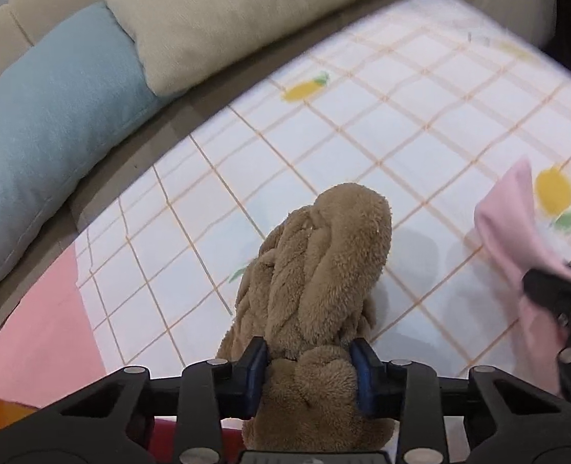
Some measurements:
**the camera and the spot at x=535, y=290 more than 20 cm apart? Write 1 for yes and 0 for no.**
0

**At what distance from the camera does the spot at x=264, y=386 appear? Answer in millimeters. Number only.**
123

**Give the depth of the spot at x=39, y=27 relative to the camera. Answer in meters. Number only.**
0.760

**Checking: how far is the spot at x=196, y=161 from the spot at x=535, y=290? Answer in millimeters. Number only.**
304

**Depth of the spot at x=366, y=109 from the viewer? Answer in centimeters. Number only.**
31.2

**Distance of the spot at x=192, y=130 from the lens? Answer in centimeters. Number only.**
41.9

